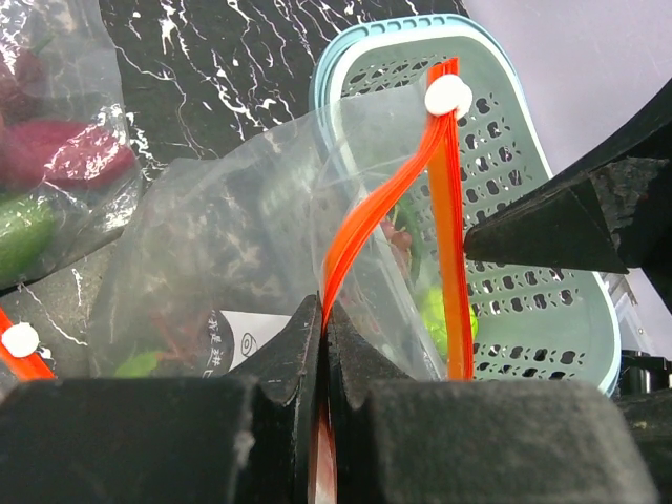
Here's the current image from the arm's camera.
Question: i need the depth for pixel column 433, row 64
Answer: about 12.4 in

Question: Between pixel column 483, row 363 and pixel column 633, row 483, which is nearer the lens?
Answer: pixel column 633, row 483

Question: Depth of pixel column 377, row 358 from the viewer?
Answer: about 3.5 in

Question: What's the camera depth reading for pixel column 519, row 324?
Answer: about 14.9 in

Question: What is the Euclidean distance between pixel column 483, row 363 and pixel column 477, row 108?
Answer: about 8.9 in

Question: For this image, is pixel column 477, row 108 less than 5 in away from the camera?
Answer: no

